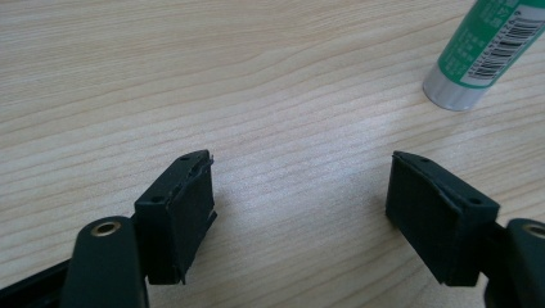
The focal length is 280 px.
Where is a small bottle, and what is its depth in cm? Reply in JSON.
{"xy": [501, 26], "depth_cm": 9.5}
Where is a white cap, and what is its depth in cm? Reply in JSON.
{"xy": [455, 98], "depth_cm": 12.3}
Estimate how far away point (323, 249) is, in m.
0.098
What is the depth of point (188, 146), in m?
0.119
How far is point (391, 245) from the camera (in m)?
0.099
